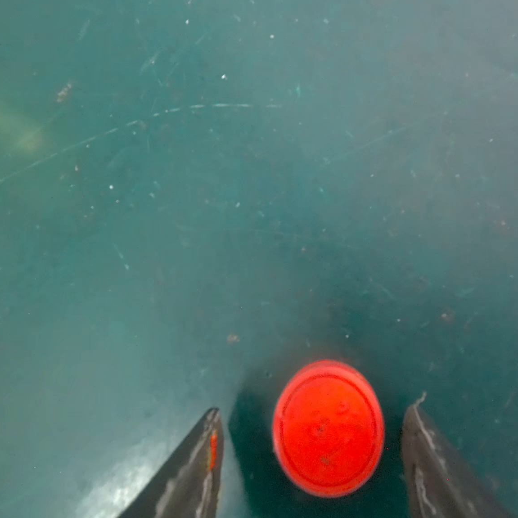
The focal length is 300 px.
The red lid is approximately 3 centimeters in width.
